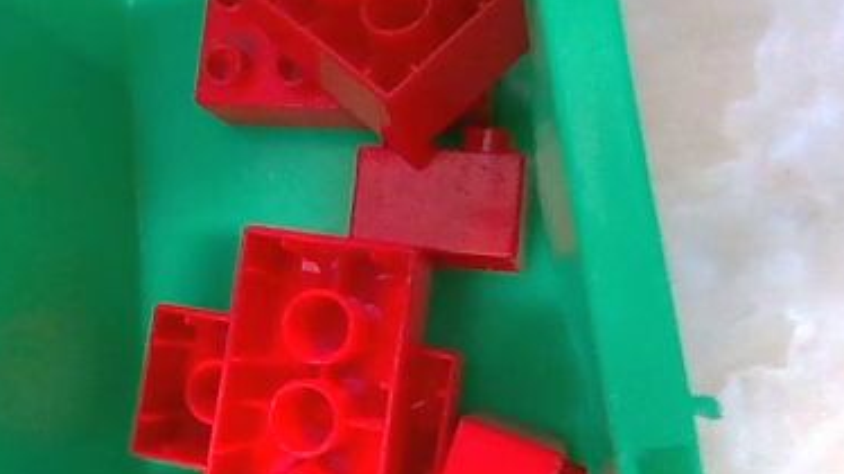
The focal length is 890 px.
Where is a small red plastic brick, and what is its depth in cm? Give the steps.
Position in the image: (461, 206)
Edges: (355, 191), (524, 201)
Size in pixels = √((524 − 355)² + (201 − 191)²) = 169 px
True size ≈ 3.1 cm
Distance from the camera = focal length × true size ÷ size in pixels = 890 × 3.1 ÷ 169 = 16.3 cm
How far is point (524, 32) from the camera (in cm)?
16.1
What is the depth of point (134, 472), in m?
0.202
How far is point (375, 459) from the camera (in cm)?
15.4
